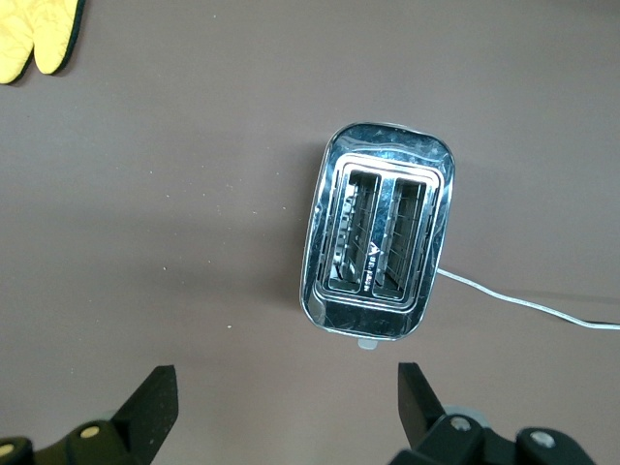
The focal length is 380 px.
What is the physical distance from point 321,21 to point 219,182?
0.292 m

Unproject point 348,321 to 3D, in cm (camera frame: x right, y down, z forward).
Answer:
(4.2, 10.2, 43.8)

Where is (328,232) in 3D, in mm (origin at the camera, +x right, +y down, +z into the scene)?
(19, -2, 427)

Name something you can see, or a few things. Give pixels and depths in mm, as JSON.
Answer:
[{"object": "toaster", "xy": [383, 232], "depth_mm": 425}]

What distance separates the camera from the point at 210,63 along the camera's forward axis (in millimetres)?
574

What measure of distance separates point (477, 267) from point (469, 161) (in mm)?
174

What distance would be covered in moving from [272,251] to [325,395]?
263 mm

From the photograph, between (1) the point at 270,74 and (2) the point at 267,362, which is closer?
(1) the point at 270,74

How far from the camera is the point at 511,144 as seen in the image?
0.592 meters

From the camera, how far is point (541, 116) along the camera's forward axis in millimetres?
587

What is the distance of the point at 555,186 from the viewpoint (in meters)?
0.599

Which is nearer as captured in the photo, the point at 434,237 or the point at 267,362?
the point at 434,237

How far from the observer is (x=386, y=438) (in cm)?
64.5

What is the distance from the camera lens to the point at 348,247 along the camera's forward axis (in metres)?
0.451

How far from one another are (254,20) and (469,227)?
1.530 feet

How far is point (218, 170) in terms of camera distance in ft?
1.942

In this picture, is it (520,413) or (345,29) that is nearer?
(345,29)

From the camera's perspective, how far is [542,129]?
1.933 feet
